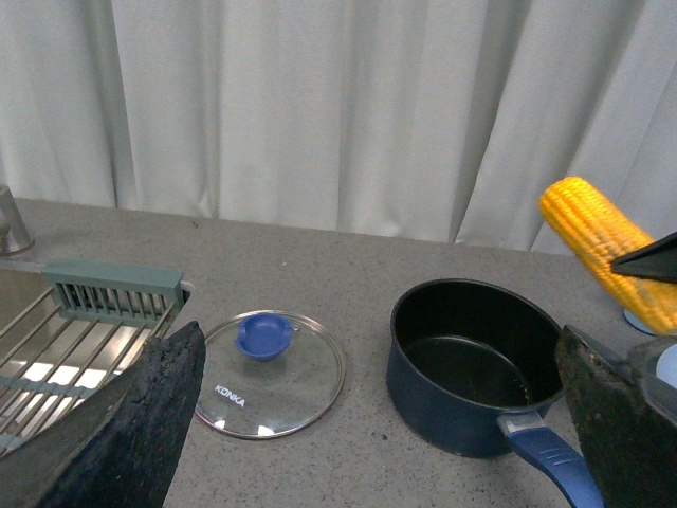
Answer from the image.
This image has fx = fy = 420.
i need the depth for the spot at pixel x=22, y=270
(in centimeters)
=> 61.2 centimeters
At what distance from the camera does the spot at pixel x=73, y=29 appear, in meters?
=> 0.585 meters
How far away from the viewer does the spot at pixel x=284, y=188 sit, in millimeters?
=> 689 millimeters
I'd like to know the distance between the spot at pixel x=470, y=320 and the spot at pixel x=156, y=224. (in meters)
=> 0.524 meters
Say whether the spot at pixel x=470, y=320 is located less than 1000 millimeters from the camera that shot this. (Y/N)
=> Y
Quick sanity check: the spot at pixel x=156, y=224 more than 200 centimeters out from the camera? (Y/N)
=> N
